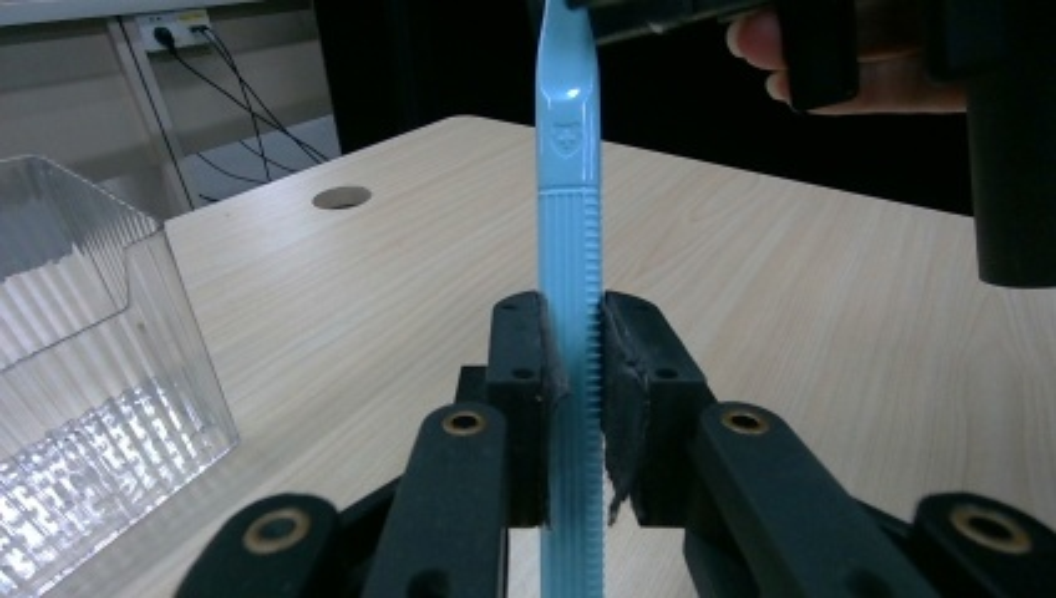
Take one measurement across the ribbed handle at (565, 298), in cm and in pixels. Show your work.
Real size ≈ 1.0 cm
Edge pixels: (545, 299), (602, 298)
Size in the image = √((602 − 545)² + (299 − 298)²) = 57 px
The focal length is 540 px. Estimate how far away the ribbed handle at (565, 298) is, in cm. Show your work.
Distance from the camera = focal length × real size ÷ size in the image = 540 × 1.0 ÷ 57 = 9.5 cm
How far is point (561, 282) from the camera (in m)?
0.097
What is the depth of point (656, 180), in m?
0.491
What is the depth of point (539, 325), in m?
0.092
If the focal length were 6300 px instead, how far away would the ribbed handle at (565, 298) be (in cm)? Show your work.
Distance from the camera = focal length × real size ÷ size in the image = 6300 × 1.0 ÷ 57 = 110.5 cm
